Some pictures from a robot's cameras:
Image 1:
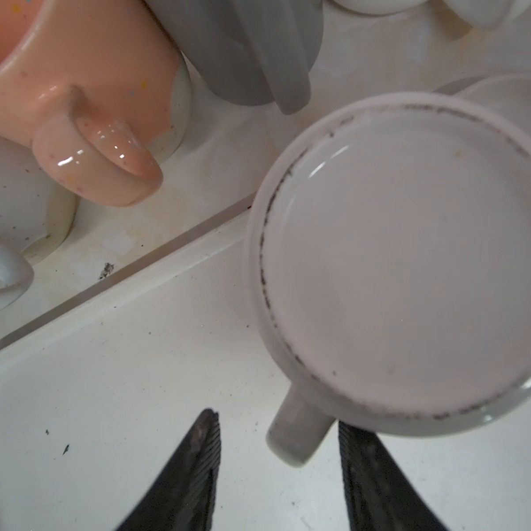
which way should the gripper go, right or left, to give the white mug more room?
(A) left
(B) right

A

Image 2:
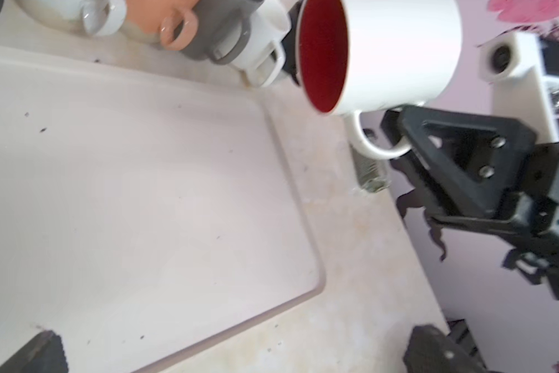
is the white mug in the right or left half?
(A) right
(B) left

A

